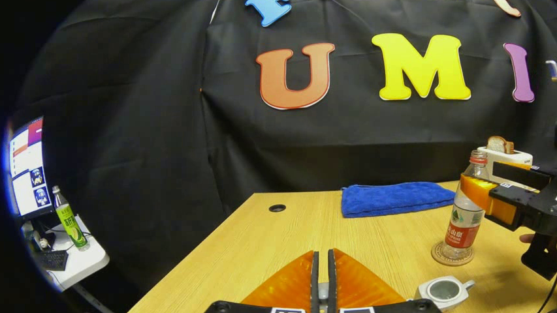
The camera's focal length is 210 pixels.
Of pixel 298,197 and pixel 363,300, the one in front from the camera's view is pixel 363,300.
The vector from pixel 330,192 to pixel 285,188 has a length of 19 cm.
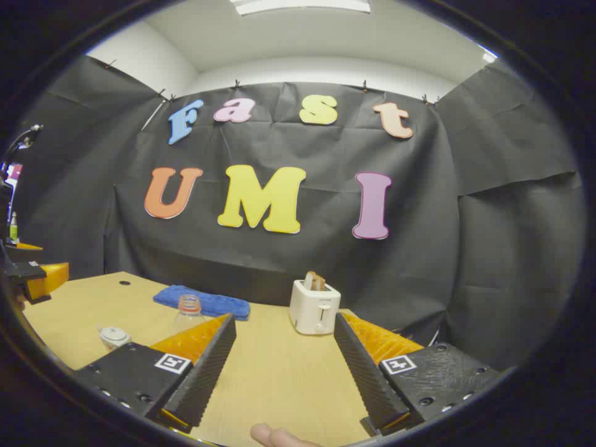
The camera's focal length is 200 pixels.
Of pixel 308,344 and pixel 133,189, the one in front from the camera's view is pixel 308,344.
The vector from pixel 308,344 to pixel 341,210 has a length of 55 cm.
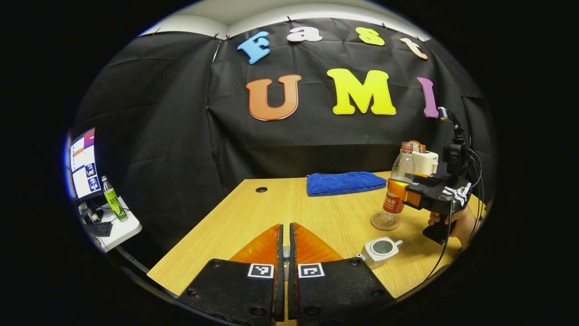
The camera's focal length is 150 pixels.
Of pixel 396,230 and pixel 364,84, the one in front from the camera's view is pixel 396,230.
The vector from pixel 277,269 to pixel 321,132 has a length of 66 cm.
